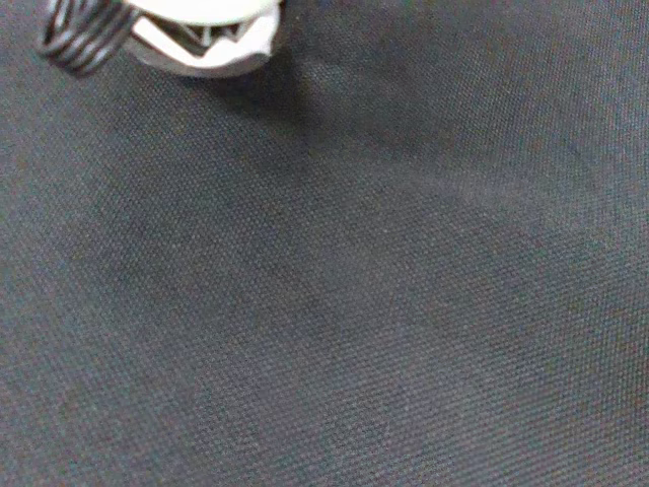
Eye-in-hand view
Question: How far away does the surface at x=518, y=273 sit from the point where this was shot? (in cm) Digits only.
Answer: 10.8

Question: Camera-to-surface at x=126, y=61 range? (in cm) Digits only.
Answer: 12.0

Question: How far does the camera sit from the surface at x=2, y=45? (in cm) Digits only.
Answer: 11.9

